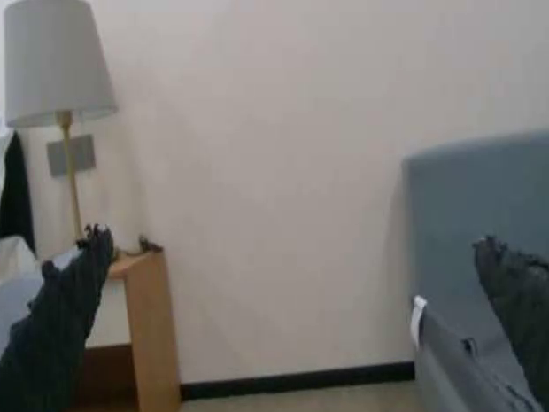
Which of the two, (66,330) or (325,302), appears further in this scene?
(325,302)

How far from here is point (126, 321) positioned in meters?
1.179

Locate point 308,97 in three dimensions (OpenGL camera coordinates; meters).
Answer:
(0.109, 0.264, -1.430)

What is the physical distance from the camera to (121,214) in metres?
1.512

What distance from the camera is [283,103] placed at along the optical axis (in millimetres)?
1439

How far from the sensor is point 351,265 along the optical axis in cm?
144.2

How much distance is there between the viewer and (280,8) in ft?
4.667

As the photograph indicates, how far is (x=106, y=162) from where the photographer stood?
1509mm

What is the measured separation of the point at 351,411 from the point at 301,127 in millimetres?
700

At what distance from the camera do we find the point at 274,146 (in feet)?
4.754

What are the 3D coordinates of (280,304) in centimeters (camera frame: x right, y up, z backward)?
(1.8, -25.6, -147.1)

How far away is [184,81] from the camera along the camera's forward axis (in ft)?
4.814

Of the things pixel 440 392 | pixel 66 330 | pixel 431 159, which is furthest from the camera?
pixel 431 159

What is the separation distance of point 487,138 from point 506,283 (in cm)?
127.0

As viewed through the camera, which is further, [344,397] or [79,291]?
[344,397]

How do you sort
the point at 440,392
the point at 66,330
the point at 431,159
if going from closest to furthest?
the point at 66,330 < the point at 440,392 < the point at 431,159

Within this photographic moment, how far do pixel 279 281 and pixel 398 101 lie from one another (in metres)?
0.584

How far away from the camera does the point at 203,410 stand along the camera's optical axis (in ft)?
4.691

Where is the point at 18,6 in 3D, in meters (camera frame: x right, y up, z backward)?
(-0.702, 0.409, -1.168)

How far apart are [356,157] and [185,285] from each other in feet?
2.204

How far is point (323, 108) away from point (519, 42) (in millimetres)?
601

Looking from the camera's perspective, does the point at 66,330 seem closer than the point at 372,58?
Yes

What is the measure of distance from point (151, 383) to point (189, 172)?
1.777 ft
